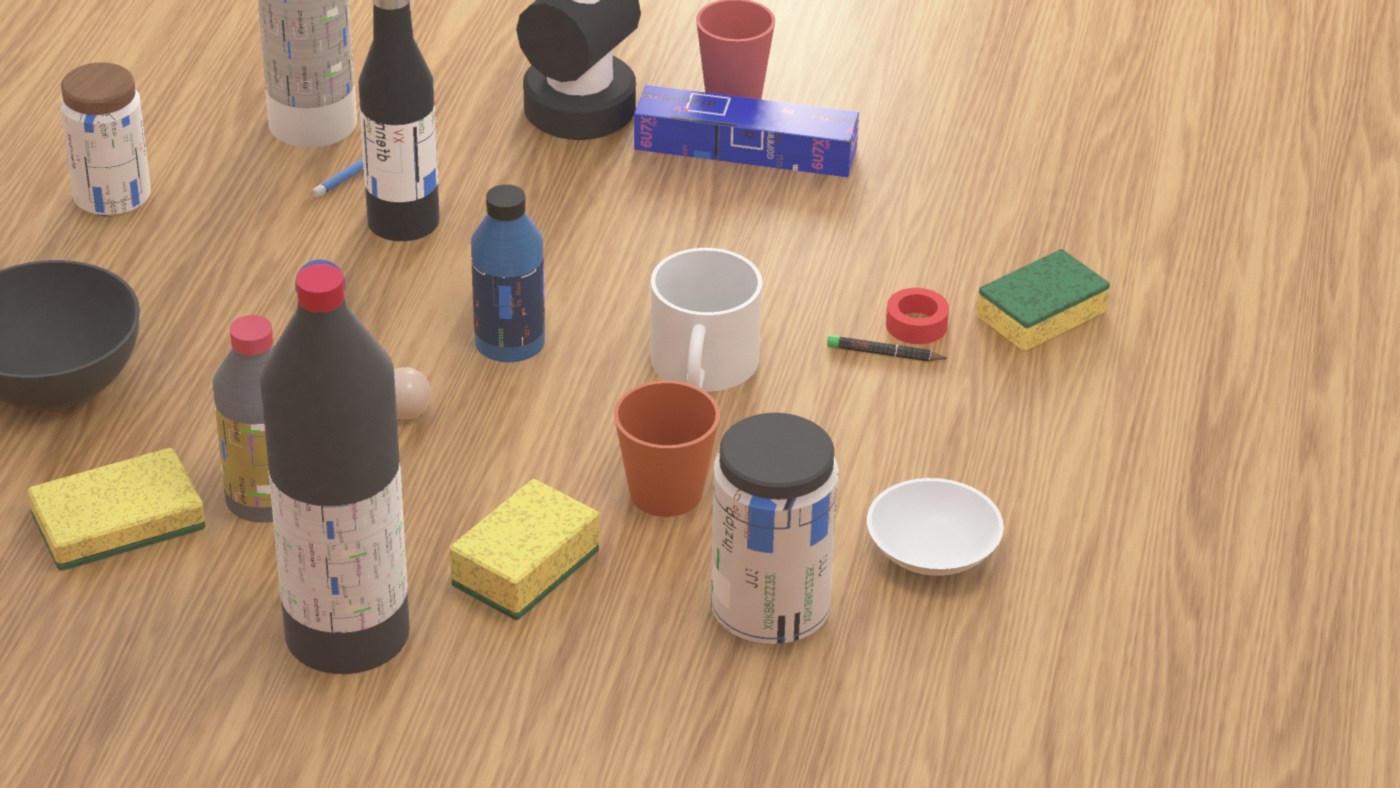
true distance the bowl at (63, 332) to the jar at (104, 139) ... 0.6 feet
true distance point (361, 0) to the sponge at (1043, 299) ... 2.5 feet
true distance point (484, 725) to point (530, 341) ... 1.3 feet
true distance point (259, 78) to point (1142, 276) ... 2.6 feet
true distance point (780, 139) to point (1156, 258) ... 1.1 feet
lens-to-point (1156, 258) distance ... 8.3 feet
the jar at (104, 139) z-depth ... 8.2 feet
